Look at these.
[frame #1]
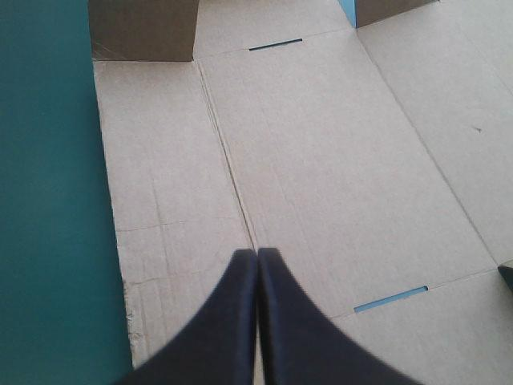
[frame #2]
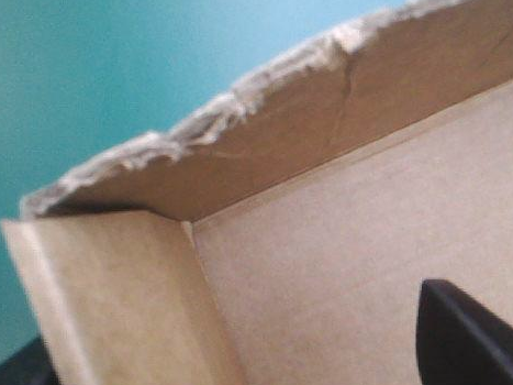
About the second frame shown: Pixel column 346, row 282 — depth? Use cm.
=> Approximately 17.2 centimetres.
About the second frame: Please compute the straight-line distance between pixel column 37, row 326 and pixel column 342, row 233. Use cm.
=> About 10.3 centimetres.
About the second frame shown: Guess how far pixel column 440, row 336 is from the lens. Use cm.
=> Close to 10.5 centimetres.
